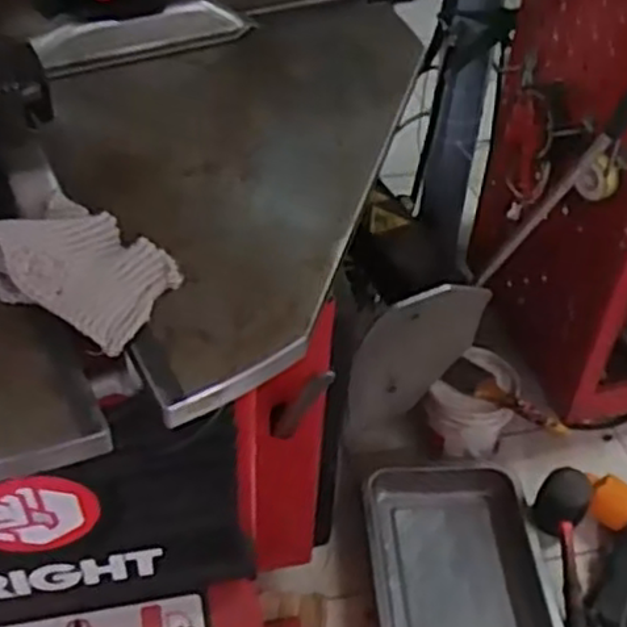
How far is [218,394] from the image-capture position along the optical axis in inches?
15.76

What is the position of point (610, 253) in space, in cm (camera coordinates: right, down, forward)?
(35.4, -7.2, 103.2)

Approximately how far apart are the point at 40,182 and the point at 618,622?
0.908m

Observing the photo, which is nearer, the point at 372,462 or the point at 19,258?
the point at 19,258

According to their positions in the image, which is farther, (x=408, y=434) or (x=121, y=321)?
(x=408, y=434)

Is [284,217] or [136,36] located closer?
[284,217]

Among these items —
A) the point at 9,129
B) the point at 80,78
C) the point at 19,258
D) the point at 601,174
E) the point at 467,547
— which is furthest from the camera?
the point at 467,547

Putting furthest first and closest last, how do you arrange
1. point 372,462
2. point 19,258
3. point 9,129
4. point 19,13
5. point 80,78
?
point 372,462, point 19,13, point 80,78, point 9,129, point 19,258

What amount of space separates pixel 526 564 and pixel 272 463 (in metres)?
0.423

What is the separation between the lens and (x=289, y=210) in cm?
49.1

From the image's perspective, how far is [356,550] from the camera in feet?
3.668

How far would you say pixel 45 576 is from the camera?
2.331ft

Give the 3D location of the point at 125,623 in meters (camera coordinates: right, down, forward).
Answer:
(-0.168, 0.277, 0.771)

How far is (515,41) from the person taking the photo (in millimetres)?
1169

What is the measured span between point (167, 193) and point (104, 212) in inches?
1.98

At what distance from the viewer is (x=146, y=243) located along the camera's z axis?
0.439m

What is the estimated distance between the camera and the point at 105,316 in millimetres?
408

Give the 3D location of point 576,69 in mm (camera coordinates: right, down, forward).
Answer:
(324, -302, 1063)

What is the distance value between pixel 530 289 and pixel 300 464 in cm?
48.9

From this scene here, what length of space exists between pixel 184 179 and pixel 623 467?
941mm

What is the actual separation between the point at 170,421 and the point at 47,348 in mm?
70

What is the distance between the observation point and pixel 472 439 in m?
1.150
